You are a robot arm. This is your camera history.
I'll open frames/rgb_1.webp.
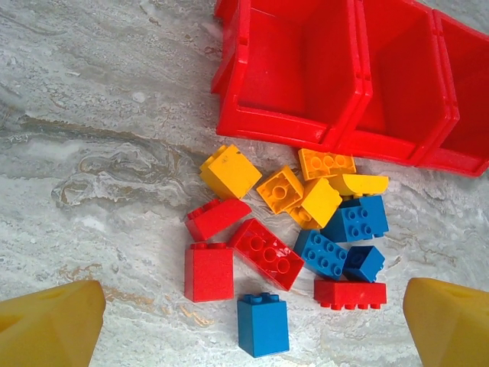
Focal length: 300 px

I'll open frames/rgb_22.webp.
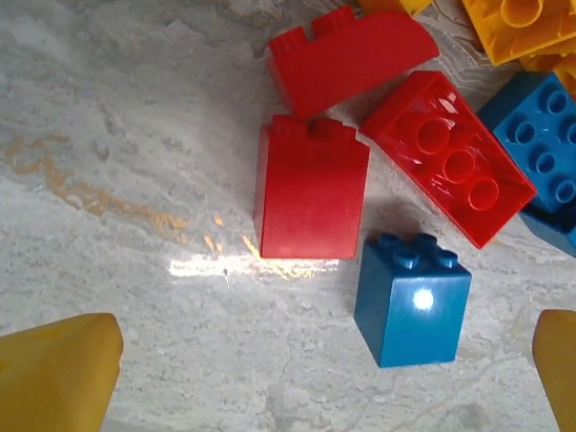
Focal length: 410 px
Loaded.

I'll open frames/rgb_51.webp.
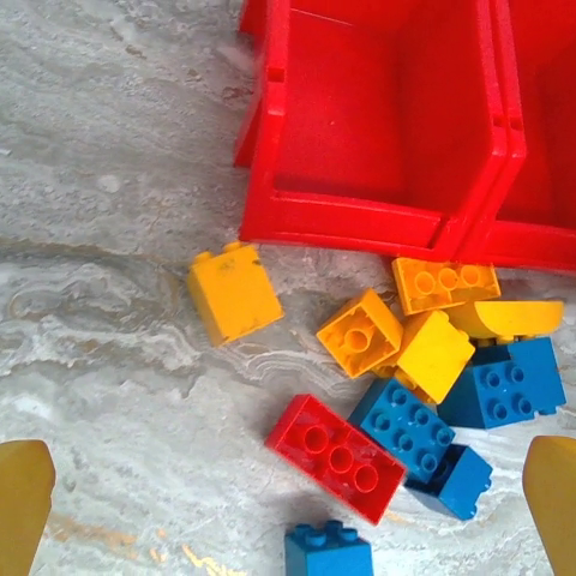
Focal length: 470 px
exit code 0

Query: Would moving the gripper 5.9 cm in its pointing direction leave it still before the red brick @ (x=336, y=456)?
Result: Yes
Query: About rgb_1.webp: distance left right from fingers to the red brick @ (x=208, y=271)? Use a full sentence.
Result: The left/right gap between the gripper fingers and the red brick @ (x=208, y=271) measures 3.2 cm left.
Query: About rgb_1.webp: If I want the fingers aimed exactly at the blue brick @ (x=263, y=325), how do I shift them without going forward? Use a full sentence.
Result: Centering the claw on the blue brick @ (x=263, y=325) means moving it 1.0 cm right and 13.0 cm down.
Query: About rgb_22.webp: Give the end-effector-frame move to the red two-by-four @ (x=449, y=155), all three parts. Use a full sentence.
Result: In the tool frame, the red two-by-four @ (x=449, y=155) is offset from the fingertips by 4.4 cm right, 1.7 cm up and 6.7 cm forward.
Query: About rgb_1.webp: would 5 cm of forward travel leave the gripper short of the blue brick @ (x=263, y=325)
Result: Yes
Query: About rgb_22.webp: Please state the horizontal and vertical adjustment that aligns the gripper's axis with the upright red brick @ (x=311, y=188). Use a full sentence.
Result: The end effector points straight at the upright red brick @ (x=311, y=188) after shifting 0.4 cm left and 1.4 cm up.
